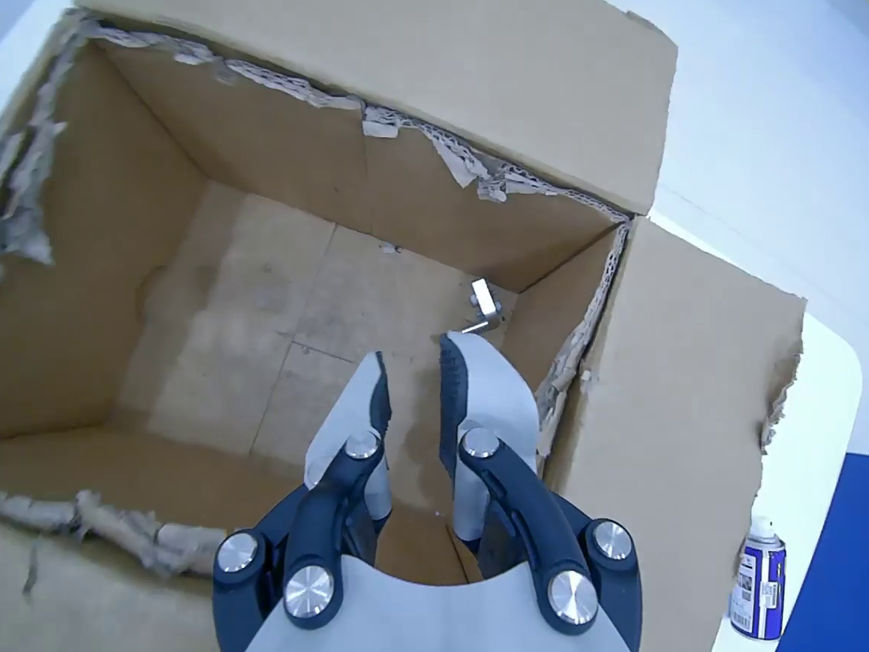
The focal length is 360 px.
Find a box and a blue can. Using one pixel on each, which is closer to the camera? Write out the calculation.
Box: pixel (257, 178), depth ≈ 27.4 cm
Blue can: pixel (761, 581), depth ≈ 31.6 cm
Depths: 27.4 < 31.6
Answer: box
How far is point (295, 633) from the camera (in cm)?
5.5
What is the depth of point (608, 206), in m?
0.186
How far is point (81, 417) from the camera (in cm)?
24.4
